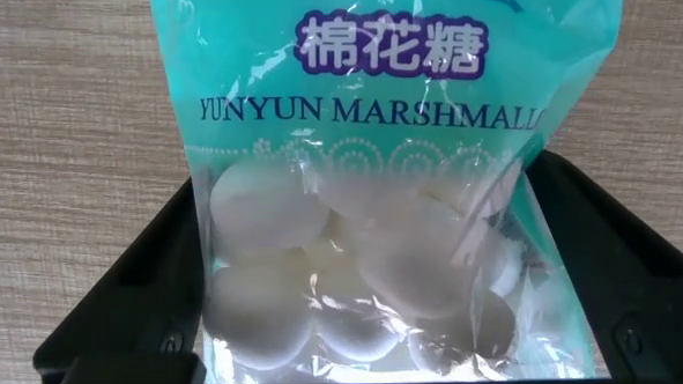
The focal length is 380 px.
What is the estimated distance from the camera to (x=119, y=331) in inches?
2.60

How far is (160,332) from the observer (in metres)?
0.072

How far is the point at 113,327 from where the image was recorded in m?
0.066

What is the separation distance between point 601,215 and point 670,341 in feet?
0.089

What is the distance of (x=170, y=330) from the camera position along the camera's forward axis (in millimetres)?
75

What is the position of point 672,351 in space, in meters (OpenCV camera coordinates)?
(0.059, 0.028, 0.066)

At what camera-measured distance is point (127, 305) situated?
6.9 cm

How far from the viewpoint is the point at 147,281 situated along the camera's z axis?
7.5 centimetres

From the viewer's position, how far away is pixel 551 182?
0.095 m

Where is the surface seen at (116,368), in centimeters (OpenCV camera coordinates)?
(-3.5, 2.8, 6.0)

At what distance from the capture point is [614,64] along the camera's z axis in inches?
4.31

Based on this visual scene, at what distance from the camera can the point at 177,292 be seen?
0.256 feet

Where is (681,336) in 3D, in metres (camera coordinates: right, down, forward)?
(0.059, 0.025, 0.064)
